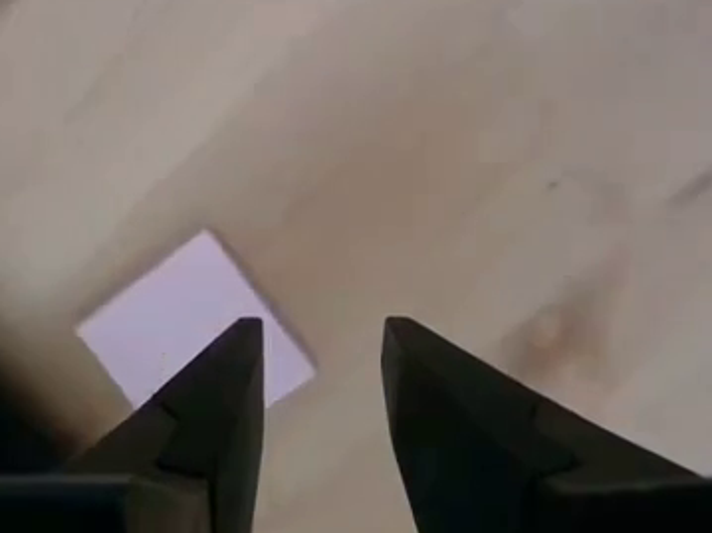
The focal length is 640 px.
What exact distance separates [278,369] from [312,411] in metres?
0.03

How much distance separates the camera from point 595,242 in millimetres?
268

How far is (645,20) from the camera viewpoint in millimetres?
248

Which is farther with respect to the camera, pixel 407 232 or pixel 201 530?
pixel 407 232

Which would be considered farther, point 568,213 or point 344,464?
point 344,464

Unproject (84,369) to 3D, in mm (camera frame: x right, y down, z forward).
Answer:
(-123, 47, 279)

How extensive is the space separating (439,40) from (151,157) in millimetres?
123

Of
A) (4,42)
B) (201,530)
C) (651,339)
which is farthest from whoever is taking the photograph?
(651,339)

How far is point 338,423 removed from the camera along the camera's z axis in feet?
0.94

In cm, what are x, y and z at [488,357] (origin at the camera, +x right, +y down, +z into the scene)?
(5.4, 3.8, 27.9)

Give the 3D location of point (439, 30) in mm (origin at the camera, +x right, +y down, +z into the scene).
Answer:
(31, -90, 247)

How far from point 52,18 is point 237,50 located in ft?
0.26

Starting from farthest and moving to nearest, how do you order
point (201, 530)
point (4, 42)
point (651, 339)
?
point (651, 339)
point (4, 42)
point (201, 530)

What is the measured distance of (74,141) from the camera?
0.25m

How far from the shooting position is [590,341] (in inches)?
10.93

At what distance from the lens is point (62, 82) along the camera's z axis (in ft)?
0.81

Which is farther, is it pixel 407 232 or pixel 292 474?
pixel 292 474

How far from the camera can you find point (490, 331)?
0.906 feet

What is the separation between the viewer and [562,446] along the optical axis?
69 millimetres

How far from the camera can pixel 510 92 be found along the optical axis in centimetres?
25.3

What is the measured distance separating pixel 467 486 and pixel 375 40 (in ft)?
0.67

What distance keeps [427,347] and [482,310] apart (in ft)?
0.59

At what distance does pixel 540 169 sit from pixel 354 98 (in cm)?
7.7
